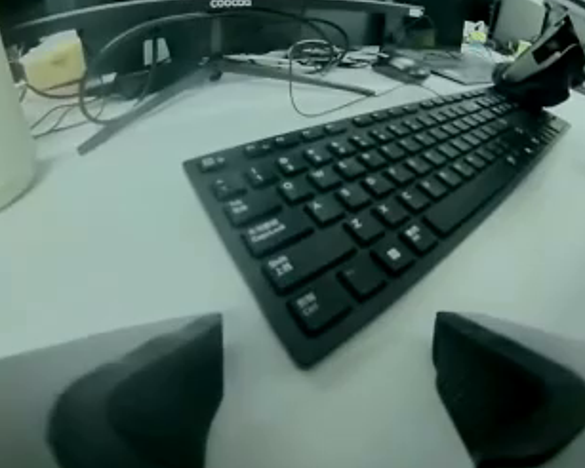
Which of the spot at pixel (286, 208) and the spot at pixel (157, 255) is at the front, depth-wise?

spot at pixel (286, 208)

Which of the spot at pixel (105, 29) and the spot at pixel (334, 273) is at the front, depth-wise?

spot at pixel (334, 273)

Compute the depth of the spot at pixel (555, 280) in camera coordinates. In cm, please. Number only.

13

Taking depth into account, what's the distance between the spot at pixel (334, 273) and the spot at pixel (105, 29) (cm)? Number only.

33

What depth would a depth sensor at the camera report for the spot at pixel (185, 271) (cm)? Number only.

14

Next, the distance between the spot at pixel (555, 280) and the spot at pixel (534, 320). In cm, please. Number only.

4

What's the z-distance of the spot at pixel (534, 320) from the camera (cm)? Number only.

11

